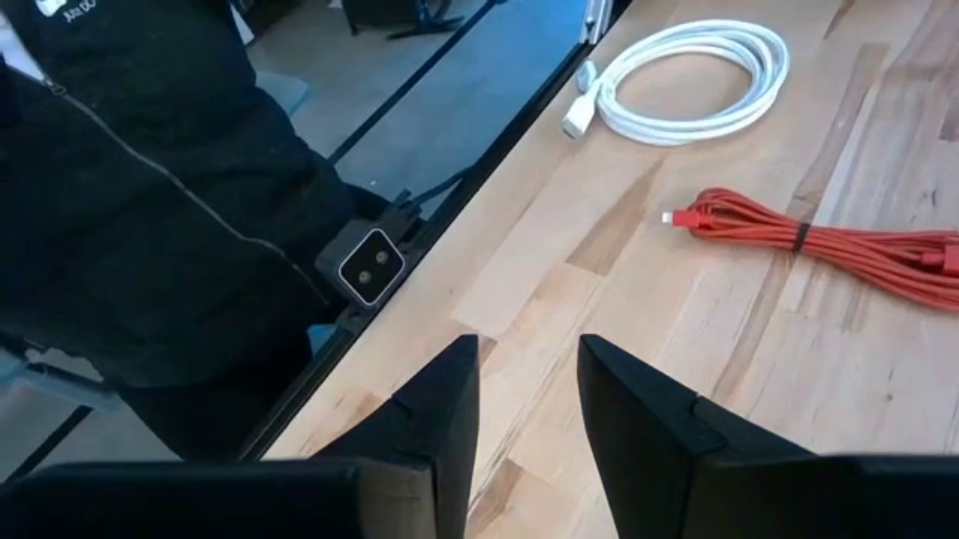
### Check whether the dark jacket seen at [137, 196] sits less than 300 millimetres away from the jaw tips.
No

